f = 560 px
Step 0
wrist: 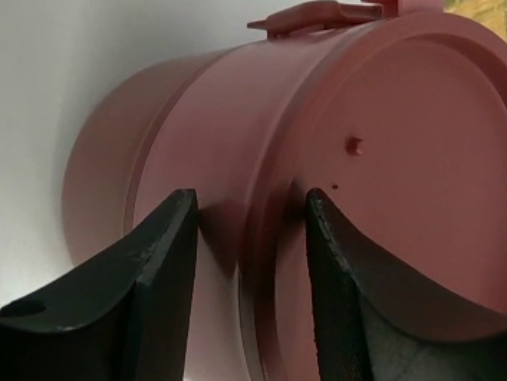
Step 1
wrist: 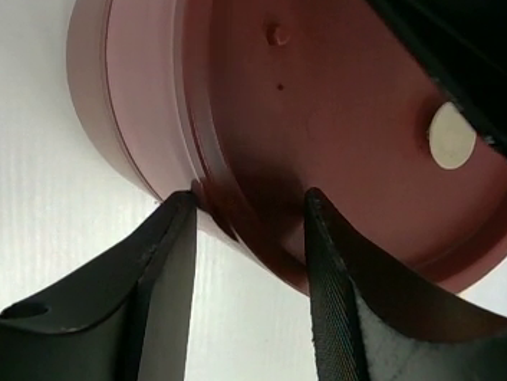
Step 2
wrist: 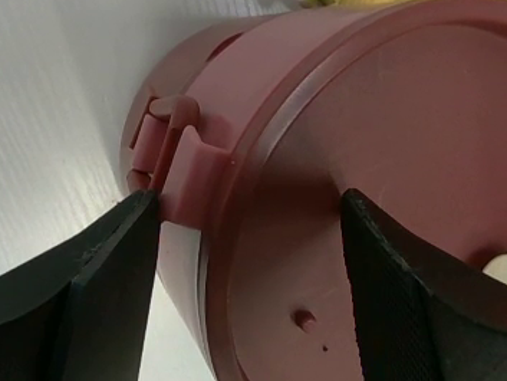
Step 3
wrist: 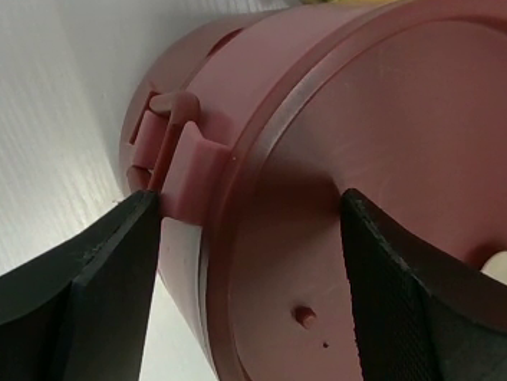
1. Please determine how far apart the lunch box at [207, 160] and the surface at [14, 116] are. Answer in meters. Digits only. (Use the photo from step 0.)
0.143
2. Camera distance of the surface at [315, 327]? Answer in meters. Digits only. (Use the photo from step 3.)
0.160
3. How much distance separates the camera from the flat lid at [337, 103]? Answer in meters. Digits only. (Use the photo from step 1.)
0.149
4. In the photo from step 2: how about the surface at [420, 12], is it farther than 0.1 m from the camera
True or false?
true
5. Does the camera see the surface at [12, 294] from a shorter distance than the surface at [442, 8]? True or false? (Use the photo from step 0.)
false
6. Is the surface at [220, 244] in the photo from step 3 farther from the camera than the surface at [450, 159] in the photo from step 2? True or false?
false
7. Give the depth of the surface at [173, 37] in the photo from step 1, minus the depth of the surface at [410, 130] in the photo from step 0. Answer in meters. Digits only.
-0.048
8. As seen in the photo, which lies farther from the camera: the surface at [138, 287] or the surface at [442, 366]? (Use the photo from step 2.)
surface at [138, 287]
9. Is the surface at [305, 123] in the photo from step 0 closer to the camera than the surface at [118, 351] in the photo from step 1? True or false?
false
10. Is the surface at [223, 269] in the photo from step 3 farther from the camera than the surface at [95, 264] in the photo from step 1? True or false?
true
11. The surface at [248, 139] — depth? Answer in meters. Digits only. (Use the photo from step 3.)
0.128
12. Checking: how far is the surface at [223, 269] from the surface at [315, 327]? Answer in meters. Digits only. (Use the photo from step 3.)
0.039
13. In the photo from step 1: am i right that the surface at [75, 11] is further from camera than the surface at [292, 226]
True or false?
true
